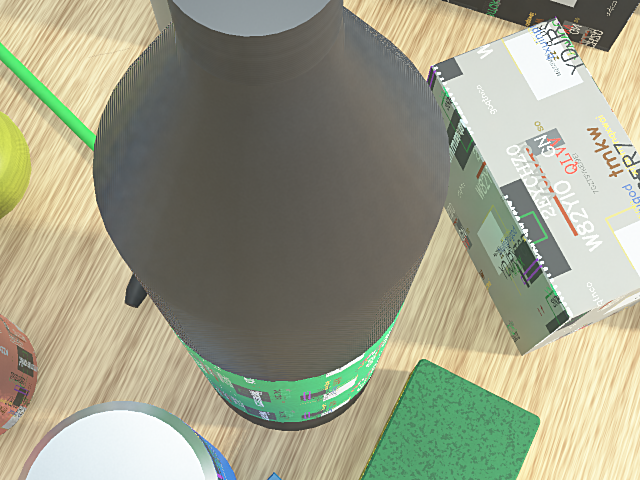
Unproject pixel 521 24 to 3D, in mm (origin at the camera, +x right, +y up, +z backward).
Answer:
(115, 123, -490)

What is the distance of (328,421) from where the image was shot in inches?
16.40

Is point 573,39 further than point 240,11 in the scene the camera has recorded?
Yes

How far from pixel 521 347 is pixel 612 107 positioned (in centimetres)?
15.0

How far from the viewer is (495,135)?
378 mm

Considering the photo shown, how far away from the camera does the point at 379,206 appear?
0.605 ft

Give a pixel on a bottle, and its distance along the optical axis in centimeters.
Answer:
(274,196), 17.0 centimeters

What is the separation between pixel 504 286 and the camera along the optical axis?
413mm

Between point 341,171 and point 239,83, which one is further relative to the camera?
point 341,171

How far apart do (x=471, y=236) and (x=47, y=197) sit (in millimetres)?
223

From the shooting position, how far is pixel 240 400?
339 millimetres

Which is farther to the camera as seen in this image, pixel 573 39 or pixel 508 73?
pixel 573 39

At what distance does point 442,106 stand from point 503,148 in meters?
0.038

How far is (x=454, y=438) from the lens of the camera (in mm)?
382

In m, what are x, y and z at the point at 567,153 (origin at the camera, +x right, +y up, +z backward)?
(0.108, 0.038, -0.376)

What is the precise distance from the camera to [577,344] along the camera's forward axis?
43.4 cm

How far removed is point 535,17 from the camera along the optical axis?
0.479m

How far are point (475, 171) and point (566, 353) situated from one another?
11.2 cm
